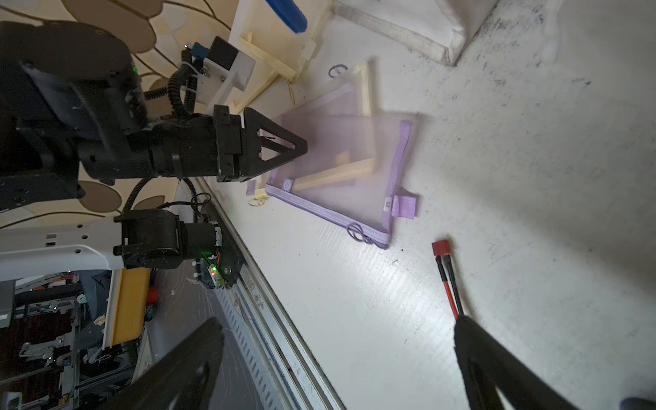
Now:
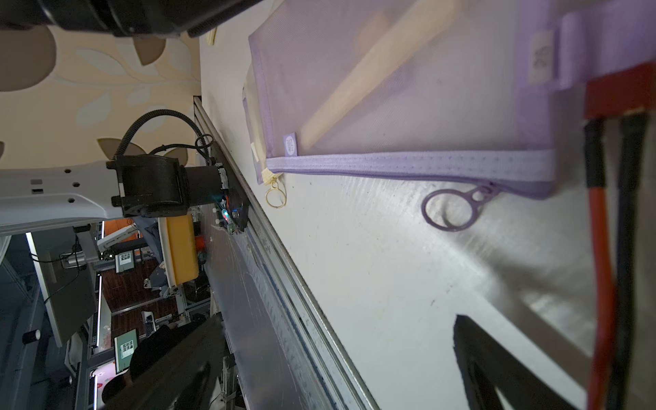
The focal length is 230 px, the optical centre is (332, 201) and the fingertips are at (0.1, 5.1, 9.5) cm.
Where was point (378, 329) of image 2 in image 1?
[366, 367]
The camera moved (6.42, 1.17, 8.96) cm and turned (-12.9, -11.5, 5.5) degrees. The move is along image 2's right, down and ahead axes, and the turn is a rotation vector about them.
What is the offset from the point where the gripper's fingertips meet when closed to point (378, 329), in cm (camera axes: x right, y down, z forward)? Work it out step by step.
Match in image 1: (366, 367)
Lens distortion: small
Without the rotation = (366, 367) rotated by (12.9, 11.5, -5.5) degrees = (421, 299)
Shift in x = 421 - 378 = 43 px
Pixels from centre = 421 - 332 = 89 px
Depth = (focal length × move right - pixels from centre × move ahead) / shift = (230 × 6.42 - 89 × 8.96) / 43 = (1476.6 - 797.44) / 43 = 679.16 / 43 = 15.8 cm
Right of the camera ≈ 3.2 cm
Down from the camera ≈ 8.2 cm
From the fingertips = (right, down, depth) - fingertips = (3.2, 8.2, 15.8) - (0.1, 5.1, 9.5) = (3.1, 3.1, 6.3) cm
Between the fingers? no
